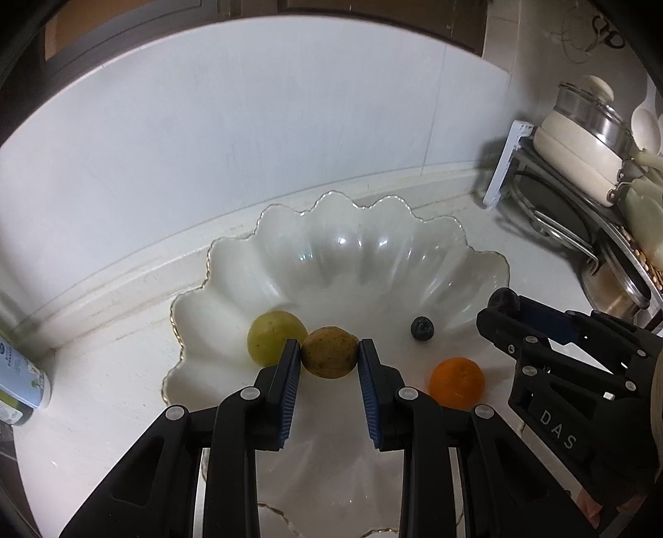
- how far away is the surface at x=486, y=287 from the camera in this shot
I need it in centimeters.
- 20.0 centimeters
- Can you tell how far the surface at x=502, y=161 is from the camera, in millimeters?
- 280 millimeters
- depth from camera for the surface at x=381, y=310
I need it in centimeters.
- 23.3 centimeters
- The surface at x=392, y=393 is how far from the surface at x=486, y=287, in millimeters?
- 177 millimeters
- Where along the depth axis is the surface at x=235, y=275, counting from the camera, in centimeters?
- 20.5 centimeters
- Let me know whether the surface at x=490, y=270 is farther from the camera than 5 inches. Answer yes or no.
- yes
